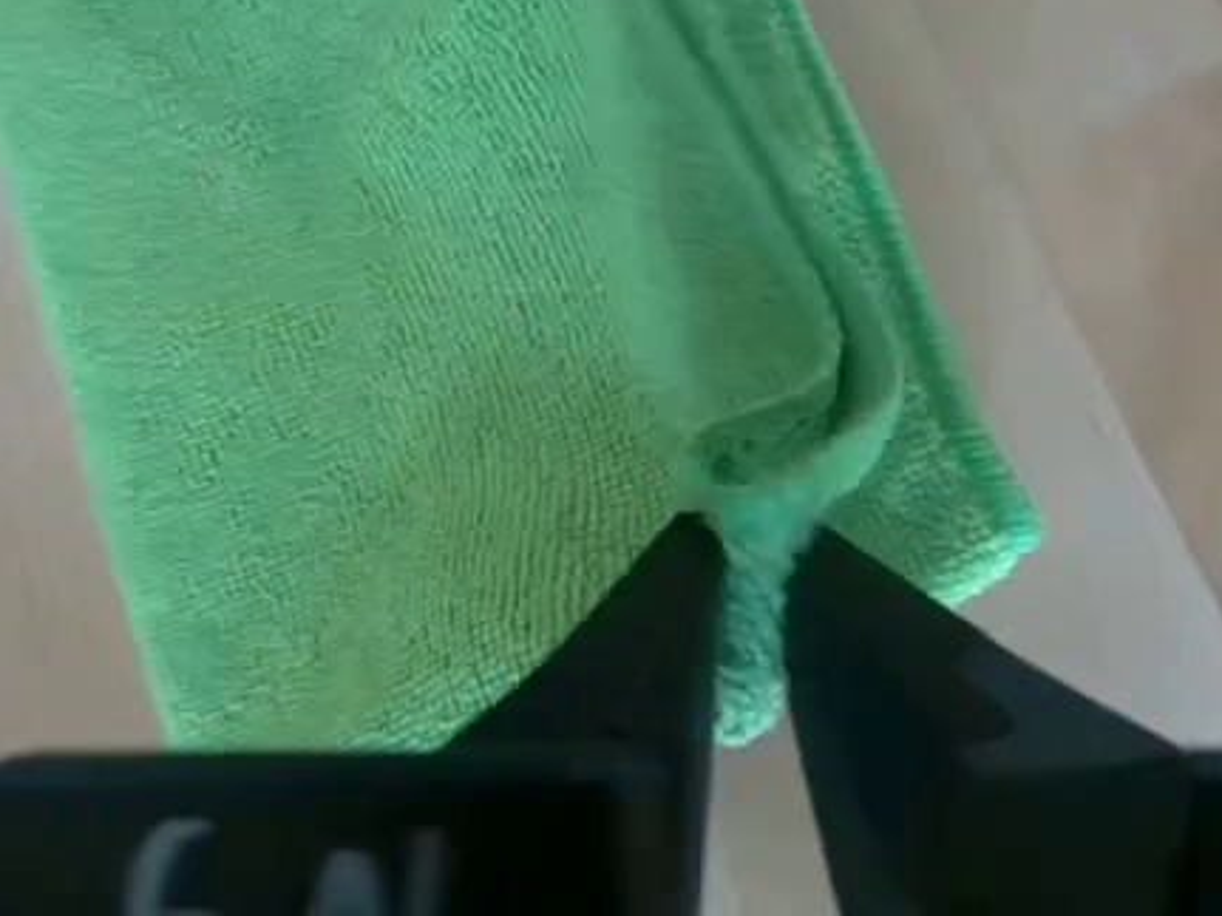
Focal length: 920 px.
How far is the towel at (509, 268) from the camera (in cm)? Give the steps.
Physical size ≈ 15.4 cm
Endpoints: (72, 399), (874, 160)
Size in pixels = √((874 − 72)² + (399 − 160)²) = 837 px
Depth = focal length × physical size ÷ size in pixels = 920 × 15.4 ÷ 837 = 16.9 cm
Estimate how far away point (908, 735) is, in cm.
6.4
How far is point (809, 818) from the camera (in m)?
0.15
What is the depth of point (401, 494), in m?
0.16
